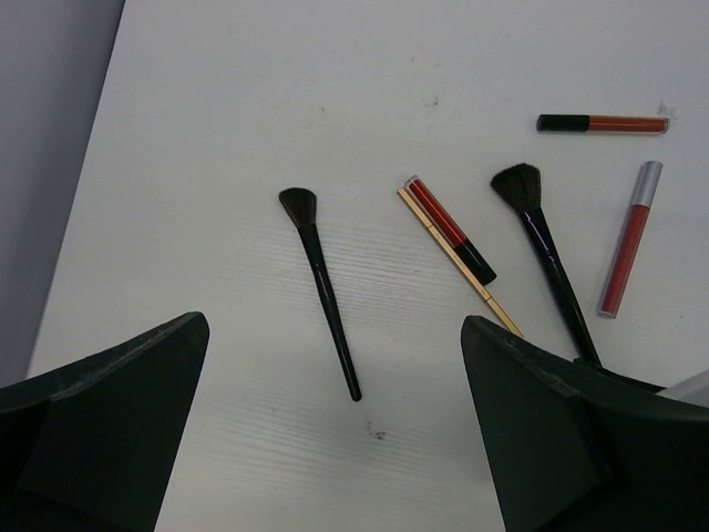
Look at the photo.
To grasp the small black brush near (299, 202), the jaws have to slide left.
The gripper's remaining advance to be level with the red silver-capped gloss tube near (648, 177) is 201 mm.
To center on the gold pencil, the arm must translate right.
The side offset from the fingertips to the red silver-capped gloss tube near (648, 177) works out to 248 mm right.
